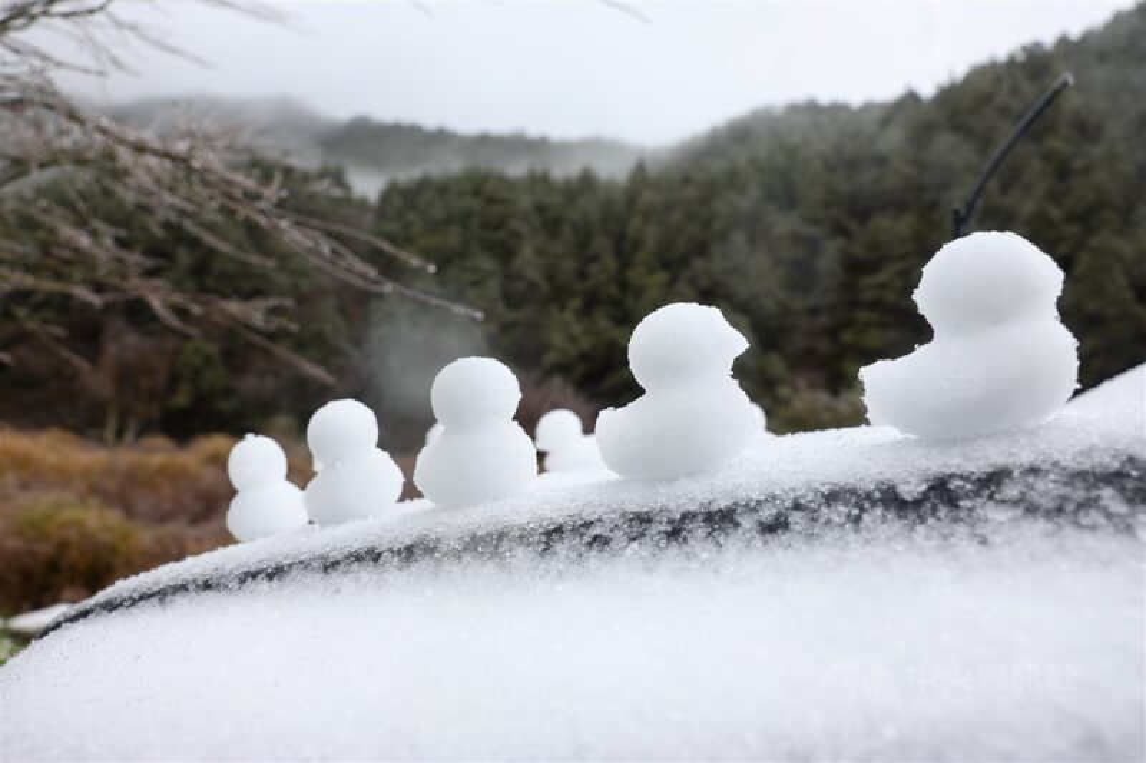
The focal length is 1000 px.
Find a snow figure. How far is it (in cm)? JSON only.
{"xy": [980, 344], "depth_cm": 33.8}
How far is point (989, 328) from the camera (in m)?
0.340
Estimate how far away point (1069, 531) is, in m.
0.285
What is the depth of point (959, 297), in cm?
34.1
